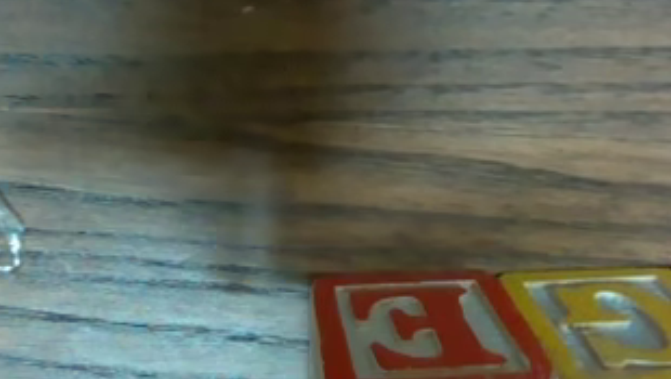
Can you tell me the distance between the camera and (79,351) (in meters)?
0.114

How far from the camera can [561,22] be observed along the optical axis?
101mm

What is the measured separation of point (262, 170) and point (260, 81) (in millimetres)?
14

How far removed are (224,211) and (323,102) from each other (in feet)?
0.074

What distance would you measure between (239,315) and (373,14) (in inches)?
2.06

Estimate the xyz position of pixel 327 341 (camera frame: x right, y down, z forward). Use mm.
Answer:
(-1, 20, 94)

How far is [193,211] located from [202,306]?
0.67 inches

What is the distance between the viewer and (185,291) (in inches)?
4.40

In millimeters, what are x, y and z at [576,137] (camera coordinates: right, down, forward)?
(36, -8, 109)

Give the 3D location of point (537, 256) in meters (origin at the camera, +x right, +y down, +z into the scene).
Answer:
(0.032, 0.011, 0.117)

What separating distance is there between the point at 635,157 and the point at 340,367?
0.058 metres

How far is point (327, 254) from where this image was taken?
0.112m

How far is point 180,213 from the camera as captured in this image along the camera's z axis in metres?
0.106

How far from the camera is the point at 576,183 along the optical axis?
11.2 cm

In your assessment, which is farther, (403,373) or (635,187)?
(635,187)

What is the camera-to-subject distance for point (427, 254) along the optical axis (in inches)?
4.49

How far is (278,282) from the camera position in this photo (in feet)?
0.371

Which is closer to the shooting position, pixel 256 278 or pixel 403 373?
pixel 403 373

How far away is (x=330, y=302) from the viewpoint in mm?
103

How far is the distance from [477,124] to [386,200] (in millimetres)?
18
